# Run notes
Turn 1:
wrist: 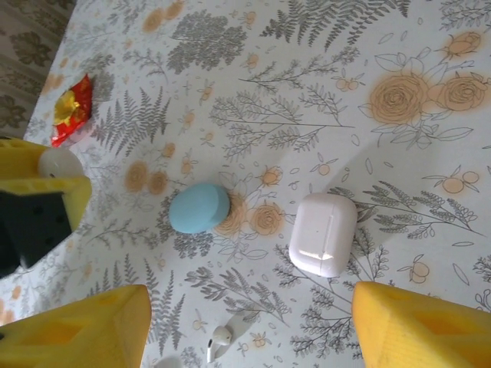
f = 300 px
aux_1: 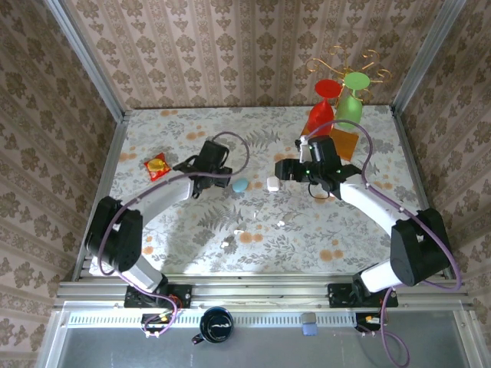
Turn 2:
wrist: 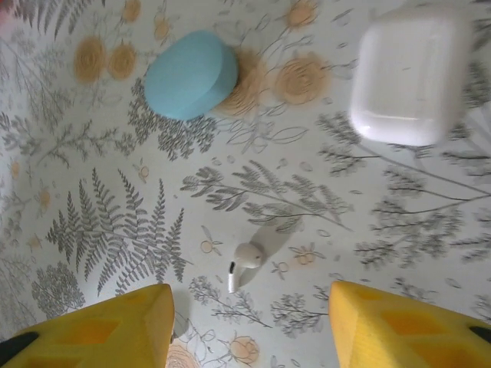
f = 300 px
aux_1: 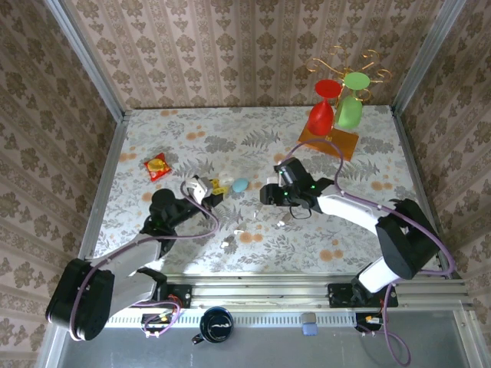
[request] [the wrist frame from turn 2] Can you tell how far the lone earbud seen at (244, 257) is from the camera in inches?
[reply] 6.6 inches.
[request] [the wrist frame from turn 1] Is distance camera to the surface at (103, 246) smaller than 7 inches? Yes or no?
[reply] No.
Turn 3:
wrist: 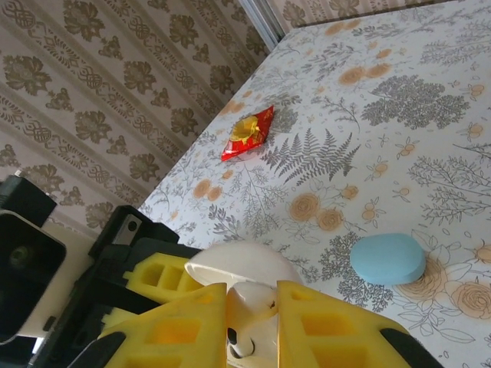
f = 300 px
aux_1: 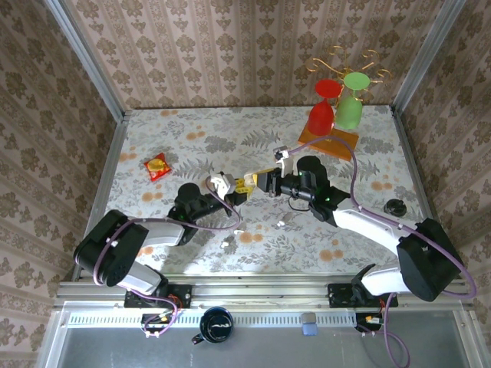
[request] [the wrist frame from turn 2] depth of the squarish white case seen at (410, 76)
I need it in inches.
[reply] 4.9 inches.
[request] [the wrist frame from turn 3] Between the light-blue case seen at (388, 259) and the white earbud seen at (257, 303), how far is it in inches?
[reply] 7.8 inches.
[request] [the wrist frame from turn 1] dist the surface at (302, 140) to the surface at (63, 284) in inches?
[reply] 14.0 inches.
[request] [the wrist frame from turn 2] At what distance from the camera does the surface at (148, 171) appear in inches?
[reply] 8.5 inches.
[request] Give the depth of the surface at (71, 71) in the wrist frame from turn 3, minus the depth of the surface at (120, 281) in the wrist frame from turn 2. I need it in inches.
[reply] 13.1 inches.
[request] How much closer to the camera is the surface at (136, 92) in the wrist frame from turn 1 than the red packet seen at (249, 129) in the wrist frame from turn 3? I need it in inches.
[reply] 4.0 inches.
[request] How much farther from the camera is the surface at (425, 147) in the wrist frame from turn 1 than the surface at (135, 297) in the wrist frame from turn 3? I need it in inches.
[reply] 2.8 inches.
